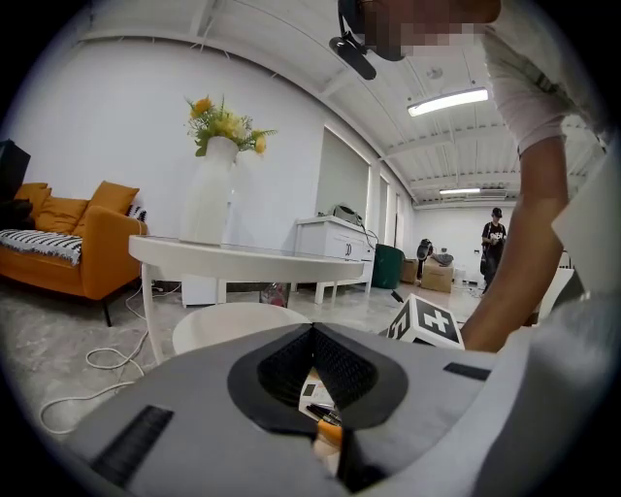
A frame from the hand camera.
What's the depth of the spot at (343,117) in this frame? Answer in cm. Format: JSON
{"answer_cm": 193}

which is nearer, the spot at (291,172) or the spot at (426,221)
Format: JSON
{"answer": "spot at (291,172)"}

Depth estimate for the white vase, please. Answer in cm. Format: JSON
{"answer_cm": 26}

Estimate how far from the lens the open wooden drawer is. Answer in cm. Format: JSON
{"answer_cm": null}

